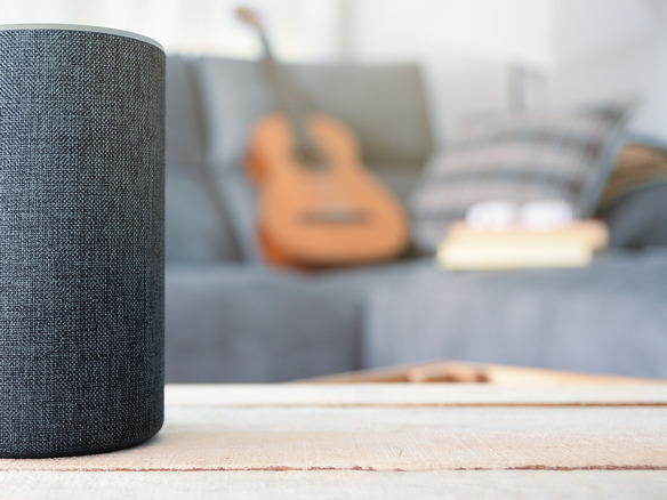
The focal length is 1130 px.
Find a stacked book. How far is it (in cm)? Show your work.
Pixel: (521, 246)
Endpoints: (438, 251), (607, 241)
Size in pixels = √((607 - 438)² + (251 - 241)²) = 169 px
Real size ≈ 25.0 cm
Depth = focal length · real size / size in pixels = 1130 · 25.0 / 169 = 167.2 cm
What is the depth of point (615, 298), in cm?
135.7
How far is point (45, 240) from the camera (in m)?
0.956
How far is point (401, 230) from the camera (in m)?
2.067
